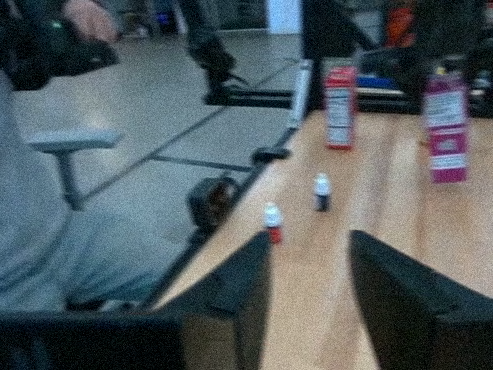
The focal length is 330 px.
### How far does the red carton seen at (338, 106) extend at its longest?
around 5.1 inches

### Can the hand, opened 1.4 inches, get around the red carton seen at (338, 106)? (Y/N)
N

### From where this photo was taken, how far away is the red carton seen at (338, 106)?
around 20.5 inches

